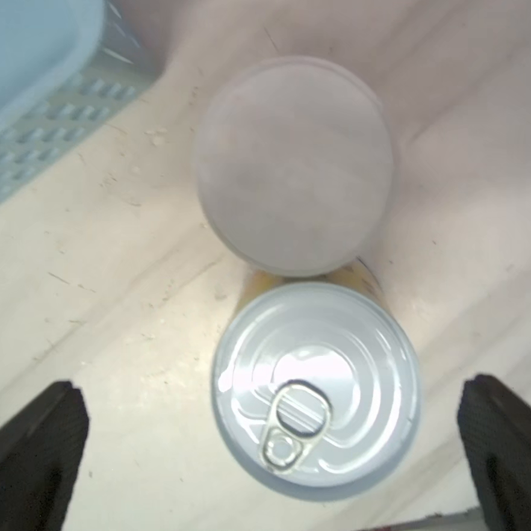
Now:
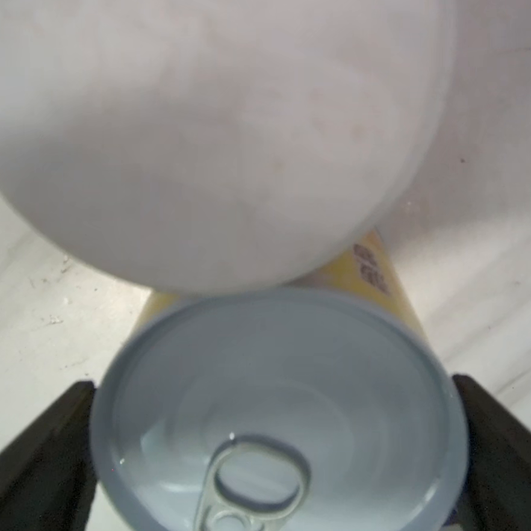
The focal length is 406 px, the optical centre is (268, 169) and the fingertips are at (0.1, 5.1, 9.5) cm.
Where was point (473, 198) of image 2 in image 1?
[442, 268]
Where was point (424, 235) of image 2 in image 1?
[411, 292]
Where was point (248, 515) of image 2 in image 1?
[294, 438]
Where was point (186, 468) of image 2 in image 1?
[259, 402]
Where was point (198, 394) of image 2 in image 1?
[271, 352]
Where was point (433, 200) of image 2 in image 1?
[415, 267]
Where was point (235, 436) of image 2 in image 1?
[289, 382]
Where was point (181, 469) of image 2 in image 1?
[256, 403]
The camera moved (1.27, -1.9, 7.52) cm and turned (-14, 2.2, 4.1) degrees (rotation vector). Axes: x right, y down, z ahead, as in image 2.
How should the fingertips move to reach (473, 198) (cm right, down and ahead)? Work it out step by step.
Match in image 1: (442, 268)
Lens distortion: small
Without the rotation = (442, 268) rotated by (14, -2.2, -4.1) degrees = (423, 155)
Parallax in x = 423 - 473 = -50 px
Pixels from centre = 423 - 268 = 155 px
Depth = (focal length * move right - pixels from centre * move ahead) / parallax = (406 * 1.27 - 155 * 7.52) / (-50) = (515.62 - 1165.6) / (-50) = -649.98 / (-50) = 13.0 cm
Right of the camera = (x - centre x) * depth / focal length = (473 - 268) * 13.0 / 406 = 6.6 cm
Down from the camera = (y - centre y) * depth / focal length = (198 - 169) * 13.0 / 406 = 0.9 cm
From the fingertips = (right, down, depth) - fingertips = (6.6, 0.9, 13.0) - (0.1, 5.1, 9.5) = (6.5, -4.2, 3.5) cm
Between the fingers? no
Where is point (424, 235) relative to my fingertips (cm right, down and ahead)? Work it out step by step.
Match in image 1: (411, 292)
Lens distortion: small, but non-square pixels can throw off triangulation
Depth by eye ≈ 13.5 cm
Right of the camera ≈ 5.2 cm
Down from the camera ≈ 2.0 cm
From the fingertips = (right, down, depth) - fingertips = (5.2, 2.0, 13.5) - (0.1, 5.1, 9.5) = (5.1, -3.1, 4.0) cm
Between the fingers? no
